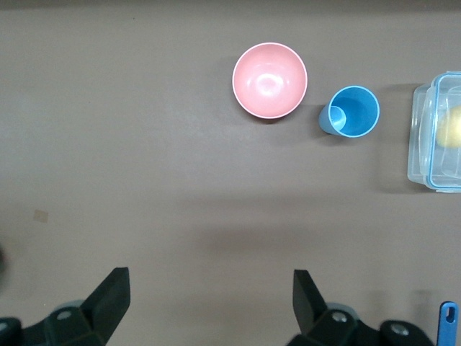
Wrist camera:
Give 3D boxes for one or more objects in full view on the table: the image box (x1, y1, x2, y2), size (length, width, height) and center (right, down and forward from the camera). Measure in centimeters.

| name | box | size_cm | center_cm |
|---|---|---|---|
| blue cup | [319, 86, 380, 138] | [9.0, 8.0, 10.5] | [20.2, -10.6, 50.3] |
| pink bowl | [233, 43, 308, 119] | [13.1, 13.1, 4.8] | [7.3, -17.1, 53.1] |

